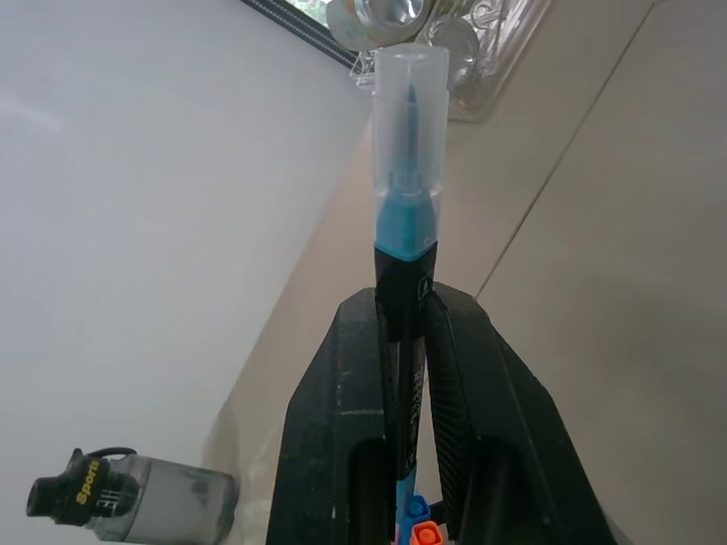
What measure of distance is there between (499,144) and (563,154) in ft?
0.22

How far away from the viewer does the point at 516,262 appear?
0.837 feet

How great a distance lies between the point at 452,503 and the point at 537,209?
219 mm

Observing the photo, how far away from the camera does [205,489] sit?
0.46m

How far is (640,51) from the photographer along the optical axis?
233 millimetres

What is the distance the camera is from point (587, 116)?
0.25 meters

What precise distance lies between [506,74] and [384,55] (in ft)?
1.00

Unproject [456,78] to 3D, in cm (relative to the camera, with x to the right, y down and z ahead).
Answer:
(7.1, -14.8, 33.9)

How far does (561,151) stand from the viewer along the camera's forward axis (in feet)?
0.84

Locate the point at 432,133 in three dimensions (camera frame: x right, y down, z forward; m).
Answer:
(0.011, -0.023, 0.073)

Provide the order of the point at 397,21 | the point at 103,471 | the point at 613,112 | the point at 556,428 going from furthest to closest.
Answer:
the point at 103,471
the point at 397,21
the point at 613,112
the point at 556,428

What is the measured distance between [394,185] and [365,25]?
1.058ft

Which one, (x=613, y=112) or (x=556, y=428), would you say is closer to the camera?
(x=556, y=428)

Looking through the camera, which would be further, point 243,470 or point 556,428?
point 243,470

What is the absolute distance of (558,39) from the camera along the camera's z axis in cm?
29.9

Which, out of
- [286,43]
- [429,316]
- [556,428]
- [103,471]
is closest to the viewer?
[556,428]

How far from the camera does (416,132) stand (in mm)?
71

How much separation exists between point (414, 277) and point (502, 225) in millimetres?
214

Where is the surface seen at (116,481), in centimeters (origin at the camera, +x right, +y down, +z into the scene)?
(-24.3, 20.6, 43.7)

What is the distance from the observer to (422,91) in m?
0.07

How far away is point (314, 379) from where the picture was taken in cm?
6.9

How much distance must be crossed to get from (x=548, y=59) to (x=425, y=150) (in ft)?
0.93

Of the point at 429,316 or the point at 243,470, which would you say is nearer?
the point at 429,316
